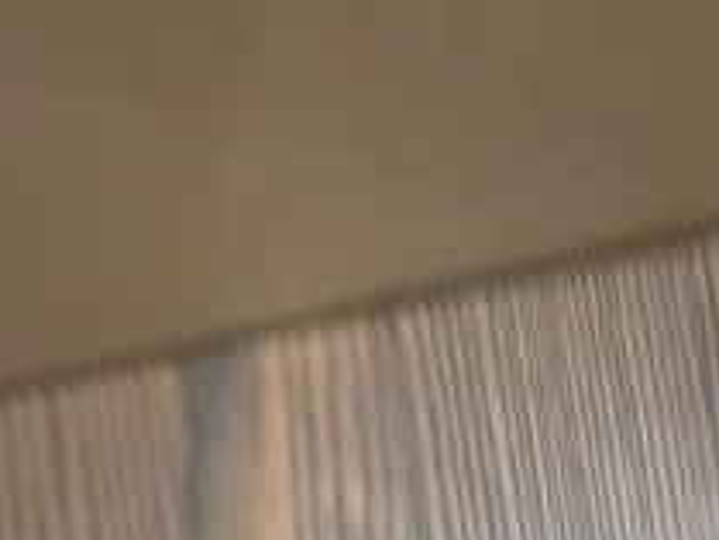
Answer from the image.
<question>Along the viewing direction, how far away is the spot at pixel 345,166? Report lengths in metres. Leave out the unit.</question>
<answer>0.229</answer>
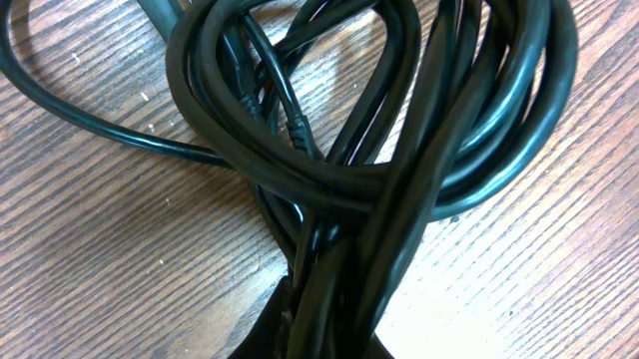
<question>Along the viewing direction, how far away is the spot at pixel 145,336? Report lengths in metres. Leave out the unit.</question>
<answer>0.130</answer>
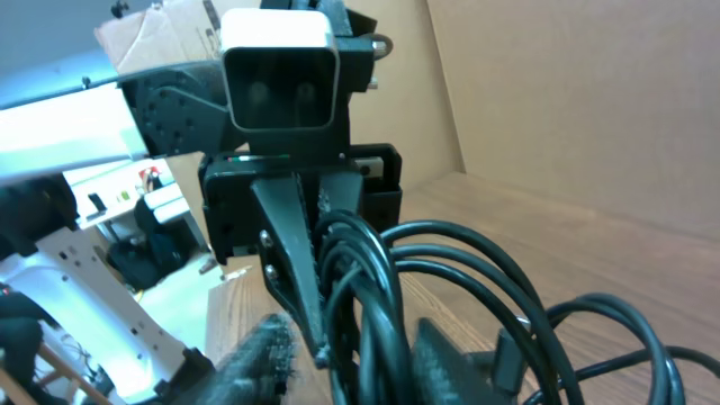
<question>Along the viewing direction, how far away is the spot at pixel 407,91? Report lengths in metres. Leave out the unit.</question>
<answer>1.046</answer>
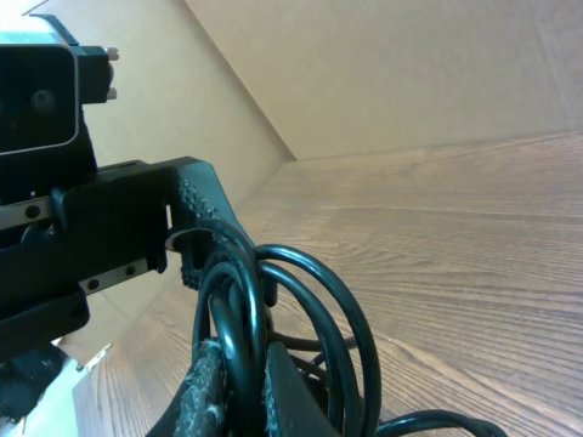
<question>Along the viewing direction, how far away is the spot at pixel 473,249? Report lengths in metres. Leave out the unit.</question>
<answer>0.505</answer>
